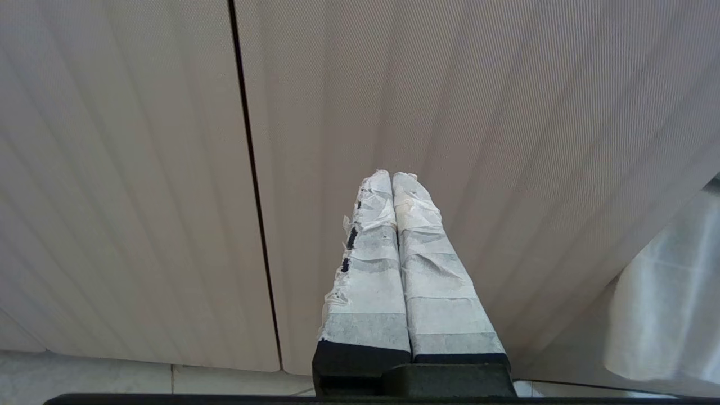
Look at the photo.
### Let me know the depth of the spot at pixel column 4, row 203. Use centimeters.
40.4 cm

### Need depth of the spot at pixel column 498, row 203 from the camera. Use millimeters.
369 mm

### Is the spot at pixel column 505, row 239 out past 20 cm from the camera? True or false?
true

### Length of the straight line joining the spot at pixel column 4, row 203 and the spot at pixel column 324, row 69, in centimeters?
40.6 cm

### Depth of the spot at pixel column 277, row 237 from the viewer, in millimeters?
421 mm

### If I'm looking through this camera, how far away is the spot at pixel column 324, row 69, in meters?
0.277 m

